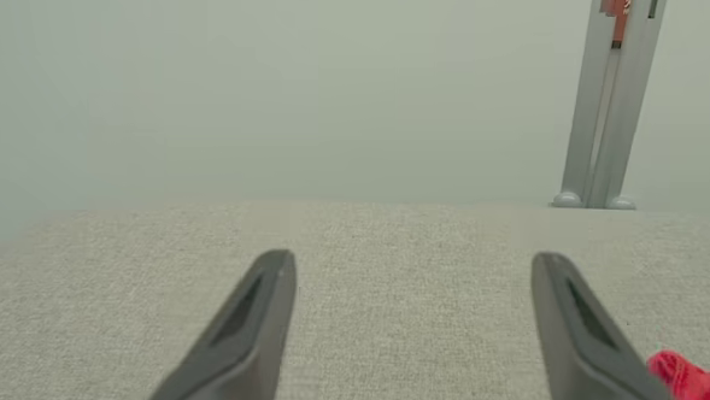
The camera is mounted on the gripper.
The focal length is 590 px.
[request] Relative to the camera, is the point at (503,0) farther off than the point at (15,111)?
1) No
2) Yes
[reply] 1
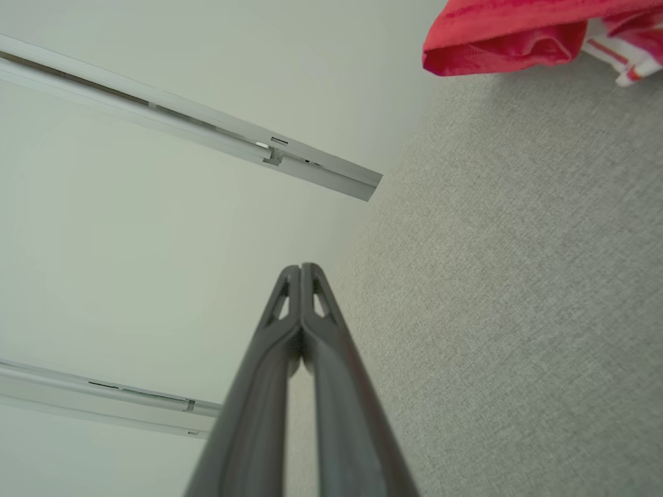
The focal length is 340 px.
[request] Relative to the camera, is the point at (472,422) farther off than the point at (195,317)?
1) Yes
2) No
[reply] 2
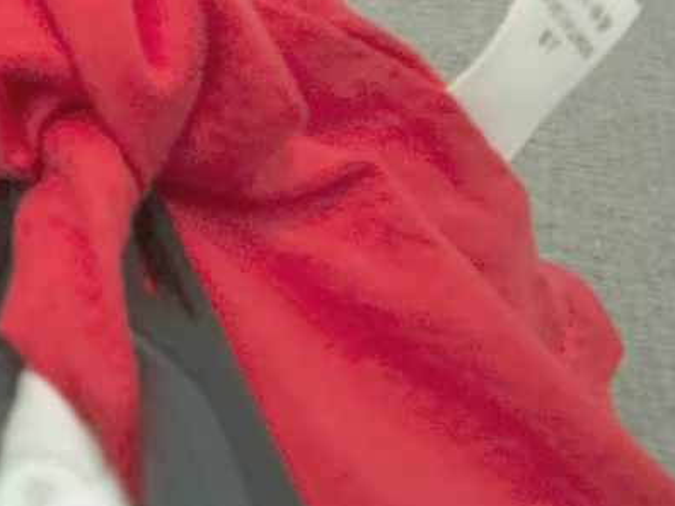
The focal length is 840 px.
[request] Relative to the camera, is the point at (512,91) farther off than the point at (92,295)?
1) Yes
2) No
[reply] 1
